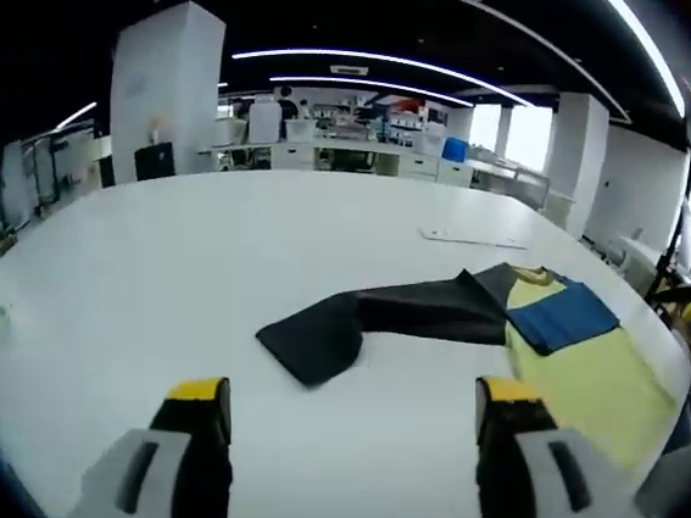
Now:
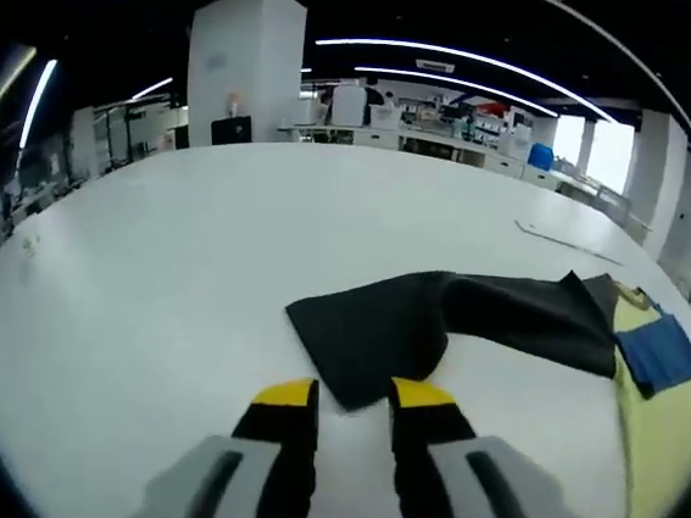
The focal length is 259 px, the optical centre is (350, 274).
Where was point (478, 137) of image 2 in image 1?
[393, 134]
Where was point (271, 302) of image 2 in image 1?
[242, 333]
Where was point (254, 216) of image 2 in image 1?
[204, 261]
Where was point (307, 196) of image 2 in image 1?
[243, 235]
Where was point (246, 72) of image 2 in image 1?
[167, 96]
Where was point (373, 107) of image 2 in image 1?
[288, 122]
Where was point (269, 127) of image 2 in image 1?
[190, 150]
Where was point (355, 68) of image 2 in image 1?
[270, 79]
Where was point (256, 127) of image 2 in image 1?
[177, 152]
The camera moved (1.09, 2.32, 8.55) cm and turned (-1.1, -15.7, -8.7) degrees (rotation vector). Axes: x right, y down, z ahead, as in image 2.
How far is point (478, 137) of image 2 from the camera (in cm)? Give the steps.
In image 1: (393, 134)
Lens distortion: too large to triangulate
Depth by eye ~ 486.2 cm
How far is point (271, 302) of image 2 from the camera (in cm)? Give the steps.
In image 1: (242, 333)
Lens distortion: too large to triangulate
Depth by eye ~ 19.0 cm
